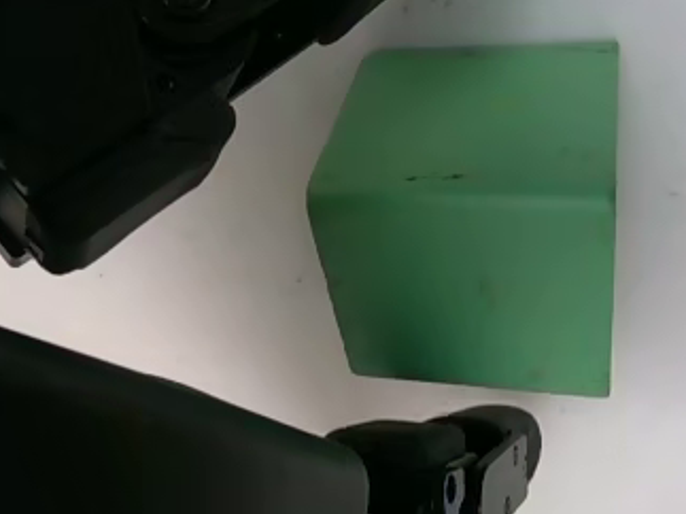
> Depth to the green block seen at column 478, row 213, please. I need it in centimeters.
13.5 cm
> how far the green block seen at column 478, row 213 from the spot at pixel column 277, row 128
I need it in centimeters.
7.2 cm
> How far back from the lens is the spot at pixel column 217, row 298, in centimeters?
24.2 cm
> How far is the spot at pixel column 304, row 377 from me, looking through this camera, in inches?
10.2 in
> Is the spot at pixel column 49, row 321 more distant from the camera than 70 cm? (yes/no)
no
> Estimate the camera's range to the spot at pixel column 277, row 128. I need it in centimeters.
19.3 cm
